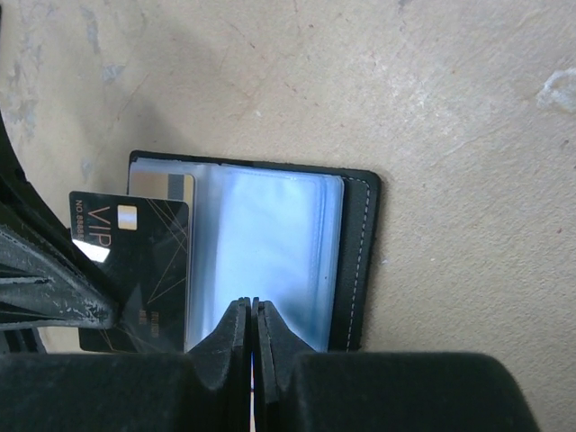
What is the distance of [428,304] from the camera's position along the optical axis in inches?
5.29

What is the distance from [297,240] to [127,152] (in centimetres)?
14.3

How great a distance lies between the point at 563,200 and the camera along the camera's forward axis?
112 mm

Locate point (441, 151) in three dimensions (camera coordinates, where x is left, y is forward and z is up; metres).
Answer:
(-0.049, 0.130, 0.021)

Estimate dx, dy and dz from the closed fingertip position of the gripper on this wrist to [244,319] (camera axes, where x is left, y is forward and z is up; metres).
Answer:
(-0.001, -0.032, 0.007)

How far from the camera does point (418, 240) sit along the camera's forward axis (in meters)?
0.14

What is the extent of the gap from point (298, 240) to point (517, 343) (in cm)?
7.7

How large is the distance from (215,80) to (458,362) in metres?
0.18

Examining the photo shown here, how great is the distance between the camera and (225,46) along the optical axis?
184 millimetres

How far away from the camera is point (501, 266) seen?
121 mm

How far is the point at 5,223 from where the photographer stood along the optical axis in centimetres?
15.5

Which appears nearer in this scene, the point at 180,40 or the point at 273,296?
the point at 273,296

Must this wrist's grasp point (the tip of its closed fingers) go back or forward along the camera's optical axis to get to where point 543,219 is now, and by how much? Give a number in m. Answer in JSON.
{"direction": "back", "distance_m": 0.030}

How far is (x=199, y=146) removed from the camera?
0.20 metres

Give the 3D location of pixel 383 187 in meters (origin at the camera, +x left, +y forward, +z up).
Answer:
(-0.034, 0.142, 0.010)

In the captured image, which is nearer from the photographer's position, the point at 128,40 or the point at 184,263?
the point at 184,263

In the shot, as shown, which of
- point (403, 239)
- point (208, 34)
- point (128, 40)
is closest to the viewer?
point (403, 239)

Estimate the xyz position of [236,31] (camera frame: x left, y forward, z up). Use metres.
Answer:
(0.024, 0.179, 0.085)

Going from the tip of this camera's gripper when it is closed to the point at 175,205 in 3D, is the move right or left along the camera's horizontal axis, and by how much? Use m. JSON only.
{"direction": "left", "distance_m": 0.037}

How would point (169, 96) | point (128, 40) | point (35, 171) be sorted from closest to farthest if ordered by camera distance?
point (169, 96) → point (128, 40) → point (35, 171)

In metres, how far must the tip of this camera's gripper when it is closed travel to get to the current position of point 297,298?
0.02

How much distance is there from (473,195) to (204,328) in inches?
5.21

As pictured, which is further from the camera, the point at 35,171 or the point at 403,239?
the point at 35,171

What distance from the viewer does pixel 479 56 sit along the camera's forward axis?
122mm

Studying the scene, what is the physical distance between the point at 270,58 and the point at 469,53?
79mm

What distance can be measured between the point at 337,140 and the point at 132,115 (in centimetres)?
14.2

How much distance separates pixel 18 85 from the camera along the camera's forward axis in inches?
13.31
